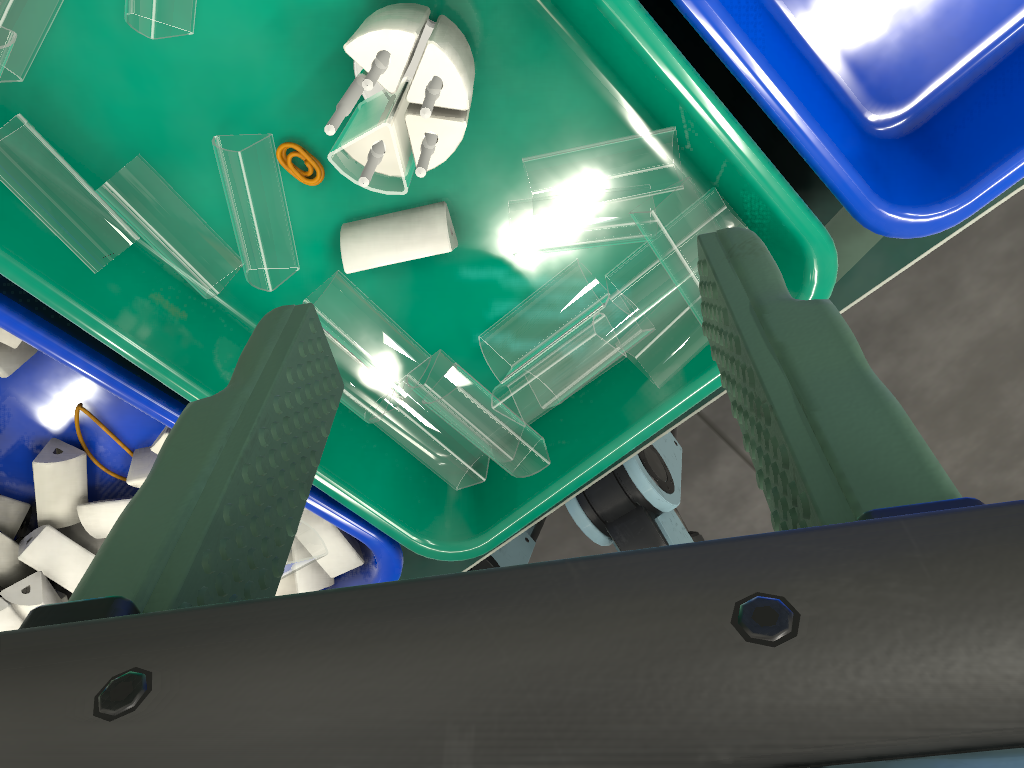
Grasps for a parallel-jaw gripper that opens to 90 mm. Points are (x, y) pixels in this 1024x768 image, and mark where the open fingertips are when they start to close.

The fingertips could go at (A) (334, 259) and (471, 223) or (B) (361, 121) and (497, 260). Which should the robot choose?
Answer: A

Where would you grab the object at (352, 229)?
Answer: [[309, 249], [488, 210]]

